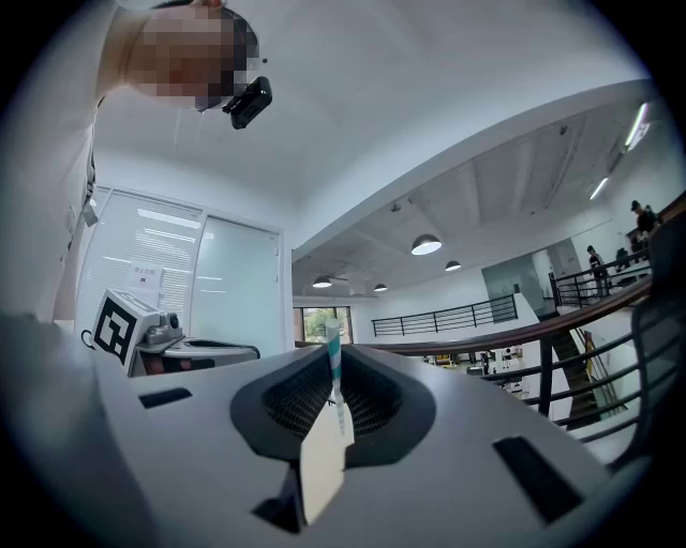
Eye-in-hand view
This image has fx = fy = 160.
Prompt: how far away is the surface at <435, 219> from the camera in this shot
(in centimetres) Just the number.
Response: 440.5

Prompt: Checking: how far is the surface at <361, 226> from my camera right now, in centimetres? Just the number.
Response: 438.7

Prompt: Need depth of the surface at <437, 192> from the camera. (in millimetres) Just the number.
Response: 3352

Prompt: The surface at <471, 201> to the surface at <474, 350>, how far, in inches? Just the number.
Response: 184.8

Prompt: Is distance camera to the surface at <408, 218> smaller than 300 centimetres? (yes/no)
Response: no

